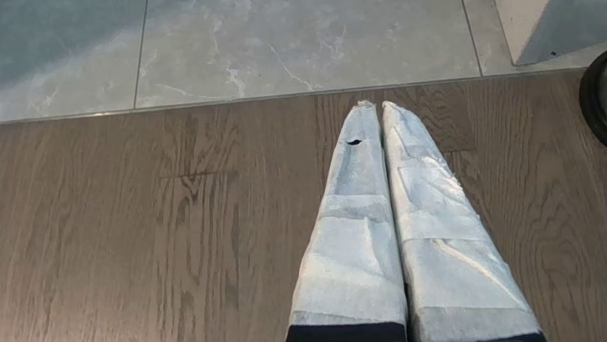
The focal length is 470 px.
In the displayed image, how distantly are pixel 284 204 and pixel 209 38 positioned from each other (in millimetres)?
356

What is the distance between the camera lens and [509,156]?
74.0 cm

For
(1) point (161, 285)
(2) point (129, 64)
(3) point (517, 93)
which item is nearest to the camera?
(1) point (161, 285)

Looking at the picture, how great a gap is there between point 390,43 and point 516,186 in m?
0.332

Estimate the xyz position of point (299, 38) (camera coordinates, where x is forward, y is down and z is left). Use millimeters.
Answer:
(859, -242, 7)

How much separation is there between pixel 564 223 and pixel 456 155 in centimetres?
18.9

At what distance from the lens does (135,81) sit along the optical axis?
854mm

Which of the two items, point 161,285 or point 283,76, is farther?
point 283,76

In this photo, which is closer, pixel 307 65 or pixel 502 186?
pixel 502 186

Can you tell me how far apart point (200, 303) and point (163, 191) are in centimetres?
18.6

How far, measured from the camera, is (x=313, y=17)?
2.873 feet

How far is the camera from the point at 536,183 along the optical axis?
72.0 centimetres

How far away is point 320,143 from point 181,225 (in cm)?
25.1

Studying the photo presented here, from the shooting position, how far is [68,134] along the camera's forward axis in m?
0.826

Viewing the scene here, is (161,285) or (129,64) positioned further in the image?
(129,64)

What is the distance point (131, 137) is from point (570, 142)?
0.724 m

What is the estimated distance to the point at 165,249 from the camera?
2.420 feet

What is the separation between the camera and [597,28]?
0.813 m

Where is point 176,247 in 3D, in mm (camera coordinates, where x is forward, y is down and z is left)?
(737, 113, 191)

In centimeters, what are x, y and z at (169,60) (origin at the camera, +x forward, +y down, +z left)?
(86.6, -20.1, 24.3)

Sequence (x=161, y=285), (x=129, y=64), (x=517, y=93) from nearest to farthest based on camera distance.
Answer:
(x=161, y=285) → (x=517, y=93) → (x=129, y=64)

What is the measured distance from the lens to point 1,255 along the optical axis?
0.759 metres

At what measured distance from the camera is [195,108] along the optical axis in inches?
32.38
